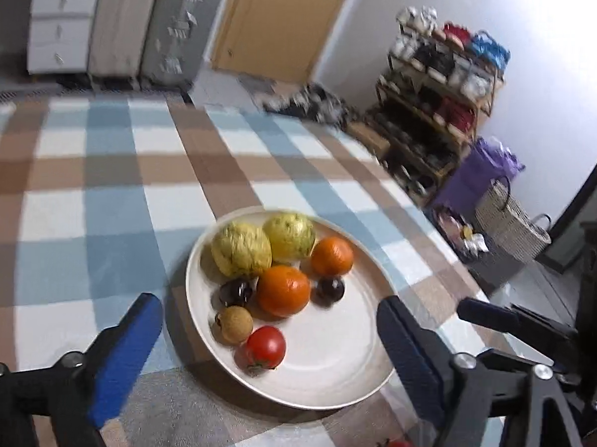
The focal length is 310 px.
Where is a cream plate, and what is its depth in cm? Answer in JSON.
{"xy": [342, 373], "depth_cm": 22.0}
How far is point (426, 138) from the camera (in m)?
1.573
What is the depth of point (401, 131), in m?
1.611
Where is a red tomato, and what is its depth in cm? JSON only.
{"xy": [265, 345], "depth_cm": 19.3}
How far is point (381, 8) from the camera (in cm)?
186.8
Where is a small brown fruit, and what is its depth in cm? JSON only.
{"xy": [234, 323], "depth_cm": 20.1}
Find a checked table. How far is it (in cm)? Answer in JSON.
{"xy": [55, 225], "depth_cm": 22.7}
